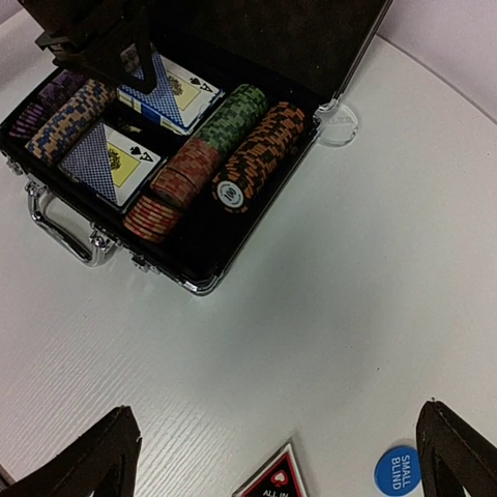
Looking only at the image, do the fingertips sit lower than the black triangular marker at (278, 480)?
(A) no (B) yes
A
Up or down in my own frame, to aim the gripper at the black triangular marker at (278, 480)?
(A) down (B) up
A
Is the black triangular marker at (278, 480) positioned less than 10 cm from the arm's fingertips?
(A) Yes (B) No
B
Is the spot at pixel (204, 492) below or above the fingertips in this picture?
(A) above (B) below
B
